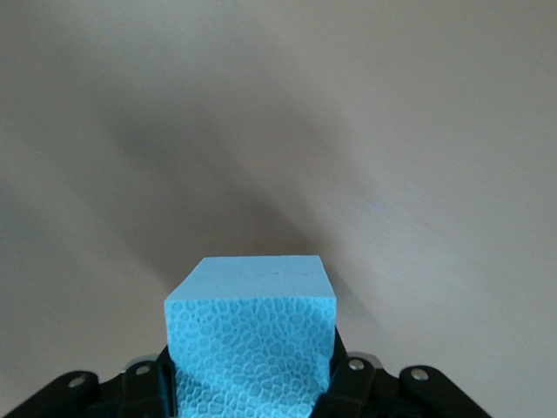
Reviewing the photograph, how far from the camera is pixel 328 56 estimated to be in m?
0.175

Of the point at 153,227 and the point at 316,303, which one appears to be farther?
the point at 153,227

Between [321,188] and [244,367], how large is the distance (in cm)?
10.3

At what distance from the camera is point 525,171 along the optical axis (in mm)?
176

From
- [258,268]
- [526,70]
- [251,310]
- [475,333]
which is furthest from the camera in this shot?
[475,333]

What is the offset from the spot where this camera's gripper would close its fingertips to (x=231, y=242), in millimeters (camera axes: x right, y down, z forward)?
(-17, -41, 29)

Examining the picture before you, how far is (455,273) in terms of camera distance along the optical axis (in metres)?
0.186

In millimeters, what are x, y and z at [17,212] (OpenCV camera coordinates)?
(-157, 2, 199)

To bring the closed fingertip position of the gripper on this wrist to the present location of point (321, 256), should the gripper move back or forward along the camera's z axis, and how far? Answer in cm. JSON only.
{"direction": "forward", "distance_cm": 2.6}

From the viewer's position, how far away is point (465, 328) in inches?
7.47

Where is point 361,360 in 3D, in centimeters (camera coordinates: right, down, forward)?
(2.8, 5.2, 11.5)

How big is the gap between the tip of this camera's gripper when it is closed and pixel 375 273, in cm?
7.3

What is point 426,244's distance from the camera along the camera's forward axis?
0.607ft

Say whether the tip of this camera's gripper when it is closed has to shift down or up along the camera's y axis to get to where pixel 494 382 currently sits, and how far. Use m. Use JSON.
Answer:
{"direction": "down", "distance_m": 0.040}

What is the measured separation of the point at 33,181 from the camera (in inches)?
7.71

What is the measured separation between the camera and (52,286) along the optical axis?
204 mm

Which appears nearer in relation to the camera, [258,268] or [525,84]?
[258,268]

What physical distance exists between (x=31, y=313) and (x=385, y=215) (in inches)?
8.74

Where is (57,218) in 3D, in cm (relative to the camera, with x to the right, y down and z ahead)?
(-13.3, 0.5, 19.8)

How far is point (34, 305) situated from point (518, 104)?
0.982ft

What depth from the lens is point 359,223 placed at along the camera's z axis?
186 mm

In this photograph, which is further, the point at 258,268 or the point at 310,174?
the point at 310,174

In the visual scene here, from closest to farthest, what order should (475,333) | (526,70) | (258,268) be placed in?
(258,268) < (526,70) < (475,333)

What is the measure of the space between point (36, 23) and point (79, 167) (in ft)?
0.264

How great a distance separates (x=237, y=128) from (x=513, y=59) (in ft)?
0.480

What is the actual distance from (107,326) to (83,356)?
0.027 m

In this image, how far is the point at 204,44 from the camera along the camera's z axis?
7.05 inches
